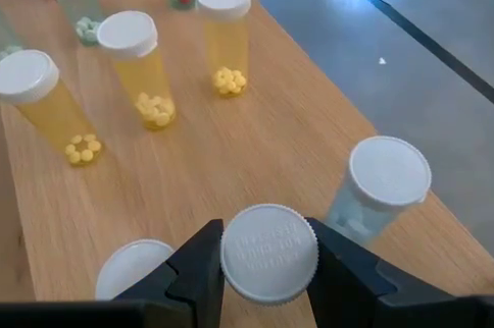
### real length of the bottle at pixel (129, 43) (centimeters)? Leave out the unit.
6.4

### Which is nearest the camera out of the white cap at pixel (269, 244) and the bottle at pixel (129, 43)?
white cap

